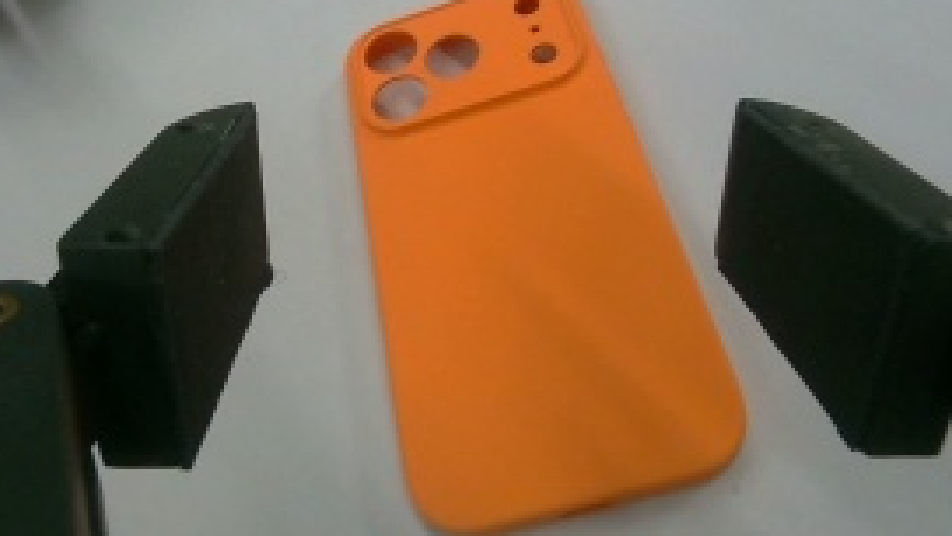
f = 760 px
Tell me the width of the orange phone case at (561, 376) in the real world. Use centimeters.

Just about 7.1 centimeters.

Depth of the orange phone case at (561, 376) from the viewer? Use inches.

Maybe 6.5 inches.

